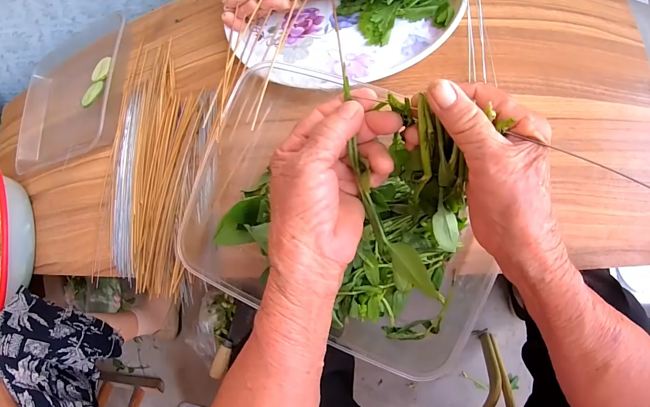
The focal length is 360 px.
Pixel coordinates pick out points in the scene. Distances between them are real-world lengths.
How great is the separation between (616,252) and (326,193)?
0.392 metres

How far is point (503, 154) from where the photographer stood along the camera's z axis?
0.171 metres

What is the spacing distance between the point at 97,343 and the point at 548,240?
74.8 cm

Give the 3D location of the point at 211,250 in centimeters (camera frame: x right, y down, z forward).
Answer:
(-16.0, 6.3, 47.6)

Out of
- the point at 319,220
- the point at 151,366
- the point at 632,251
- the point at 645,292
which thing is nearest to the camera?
the point at 319,220

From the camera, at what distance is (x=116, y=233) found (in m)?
0.534

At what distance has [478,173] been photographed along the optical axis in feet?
0.590

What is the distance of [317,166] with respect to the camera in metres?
0.219

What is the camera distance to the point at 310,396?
0.781ft

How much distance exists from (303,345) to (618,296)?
27.4 centimetres

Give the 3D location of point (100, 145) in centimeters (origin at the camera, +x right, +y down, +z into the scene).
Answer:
(-42.1, -12.1, 56.4)

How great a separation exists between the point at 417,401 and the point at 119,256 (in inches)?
26.25

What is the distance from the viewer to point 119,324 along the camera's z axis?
0.646 m

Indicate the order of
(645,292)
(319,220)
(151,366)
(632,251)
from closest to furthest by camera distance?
1. (319,220)
2. (632,251)
3. (645,292)
4. (151,366)

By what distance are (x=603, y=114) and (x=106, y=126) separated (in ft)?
2.618

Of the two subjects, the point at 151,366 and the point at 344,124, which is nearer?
the point at 344,124

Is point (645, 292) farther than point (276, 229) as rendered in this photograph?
Yes

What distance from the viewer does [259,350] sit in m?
0.228

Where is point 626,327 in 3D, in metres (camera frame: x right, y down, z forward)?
(0.207, 0.079, 0.167)

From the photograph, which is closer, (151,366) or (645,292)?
(645,292)

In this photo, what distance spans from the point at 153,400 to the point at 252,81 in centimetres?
92.8

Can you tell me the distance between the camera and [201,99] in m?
0.497

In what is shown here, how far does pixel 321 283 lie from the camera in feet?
0.761
